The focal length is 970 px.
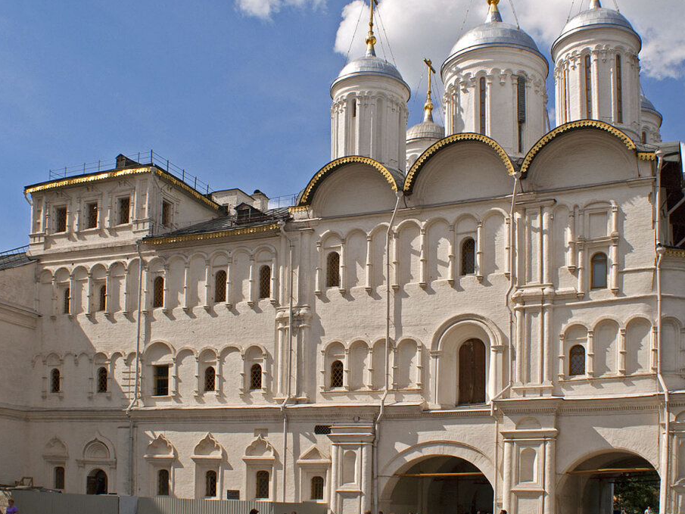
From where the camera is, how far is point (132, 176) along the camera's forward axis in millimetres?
35168

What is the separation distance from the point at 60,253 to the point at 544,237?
18.2 meters

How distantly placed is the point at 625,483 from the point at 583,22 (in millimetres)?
19255

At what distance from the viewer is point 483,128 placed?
102 feet

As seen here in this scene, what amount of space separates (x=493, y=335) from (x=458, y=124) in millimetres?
7661

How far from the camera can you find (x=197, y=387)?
3243 cm

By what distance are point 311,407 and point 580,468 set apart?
827cm

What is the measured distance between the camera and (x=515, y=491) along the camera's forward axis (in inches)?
1038

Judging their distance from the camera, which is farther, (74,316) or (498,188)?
(74,316)

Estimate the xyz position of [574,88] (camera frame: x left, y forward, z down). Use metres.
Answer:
(-7.18, 29.70, -5.24)

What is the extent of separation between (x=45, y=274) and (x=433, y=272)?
15.3 metres

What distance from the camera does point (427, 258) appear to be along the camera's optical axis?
29347mm

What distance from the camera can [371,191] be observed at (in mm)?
30825

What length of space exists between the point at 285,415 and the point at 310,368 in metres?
1.67

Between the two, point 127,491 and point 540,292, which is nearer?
point 540,292

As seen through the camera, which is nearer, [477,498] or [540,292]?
[540,292]

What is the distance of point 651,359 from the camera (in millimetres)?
25721

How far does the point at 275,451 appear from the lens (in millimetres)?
30442

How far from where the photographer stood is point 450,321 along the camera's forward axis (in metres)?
28.6

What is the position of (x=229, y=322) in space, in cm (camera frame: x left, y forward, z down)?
(376, 3238, 220)

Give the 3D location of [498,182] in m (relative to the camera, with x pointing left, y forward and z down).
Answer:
(-4.68, 28.83, -2.23)
